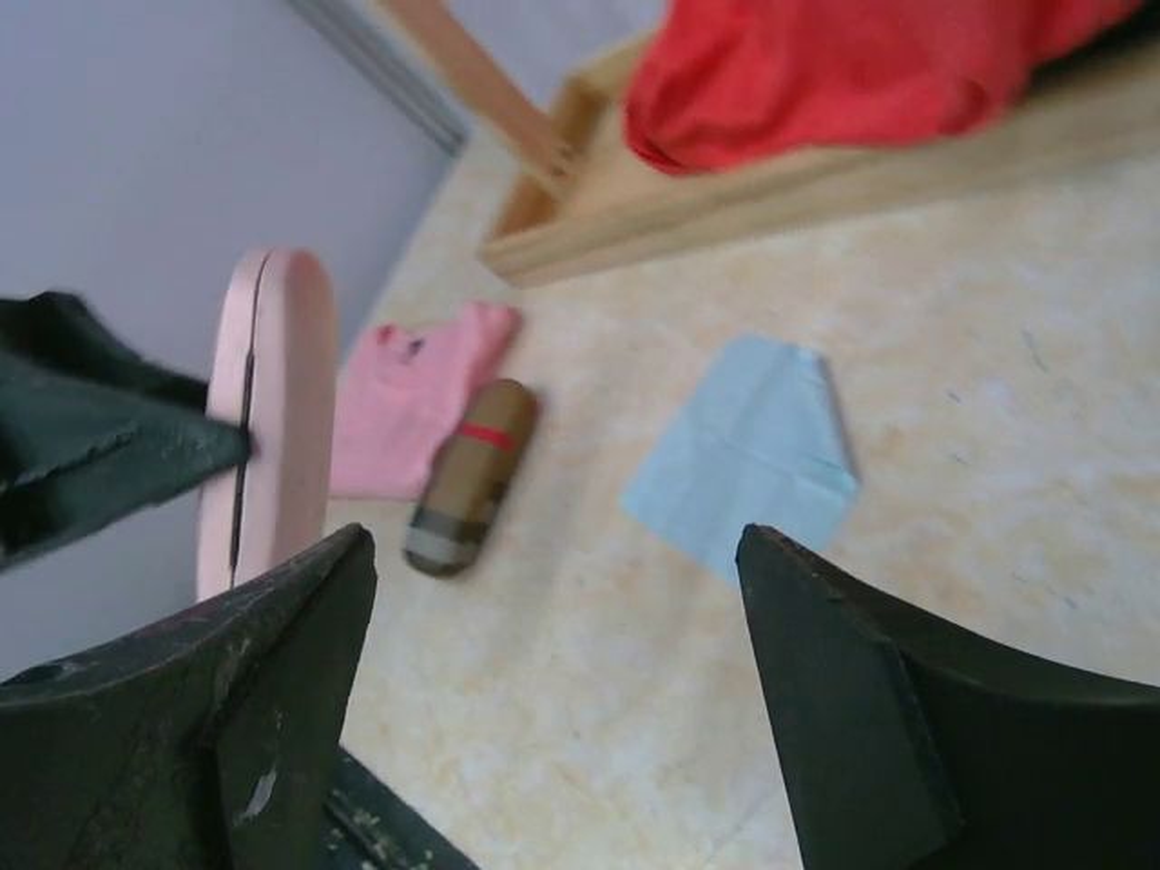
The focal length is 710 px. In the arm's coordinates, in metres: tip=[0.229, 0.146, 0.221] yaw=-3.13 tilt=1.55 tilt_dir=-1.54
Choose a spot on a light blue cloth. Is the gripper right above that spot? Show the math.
Light blue cloth: pixel (754, 448)
Where the gripper would land: (903, 753)
Gap right in the picture ~ -0.035 m
Gap up in the picture ~ 0.169 m
Picture right, in the arm's axes = (cos(yaw), sin(yaw)) = (cos(-3.13), sin(-3.13)) = (-1.000, -0.012)
Picture up, in the arm's axes = (-sin(yaw), cos(yaw)) = (0.012, -1.000)
Move = gap right * picture right + gap up * picture up = -0.035 * (-1.000, -0.012) + 0.169 * (0.012, -1.000) = (0.037, -0.169) m
Target = tip + move = (0.229, 0.146) + (0.037, -0.169) = (0.266, -0.023) m
Distance to move = sqrt(0.037**2 + (-0.169)**2) = 0.173 m
Lined up (within 0.02 m)? 0.173 >= 0.02, so no
